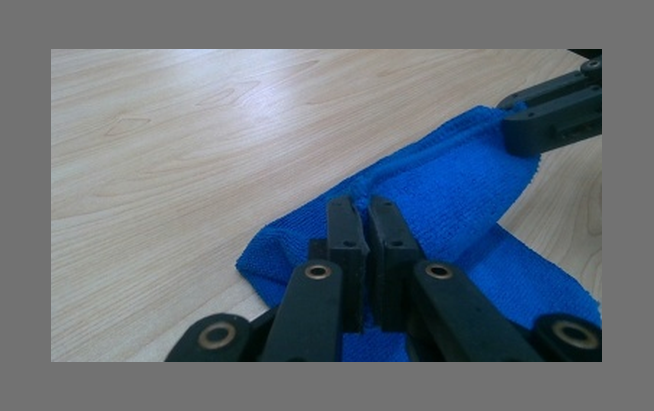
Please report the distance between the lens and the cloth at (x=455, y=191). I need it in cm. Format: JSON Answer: {"estimate_cm": 12.3}
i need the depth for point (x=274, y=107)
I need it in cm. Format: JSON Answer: {"estimate_cm": 26.5}
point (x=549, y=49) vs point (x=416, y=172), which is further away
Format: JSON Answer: {"estimate": "point (x=549, y=49)"}
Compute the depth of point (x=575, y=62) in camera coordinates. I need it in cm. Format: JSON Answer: {"estimate_cm": 39.3}
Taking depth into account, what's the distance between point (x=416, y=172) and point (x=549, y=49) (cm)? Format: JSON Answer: {"estimate_cm": 42.4}
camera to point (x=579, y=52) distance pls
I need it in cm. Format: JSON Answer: {"estimate_cm": 41.7}
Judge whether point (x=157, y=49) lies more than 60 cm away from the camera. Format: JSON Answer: {"estimate": false}
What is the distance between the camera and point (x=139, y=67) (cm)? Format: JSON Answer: {"estimate_cm": 27.7}
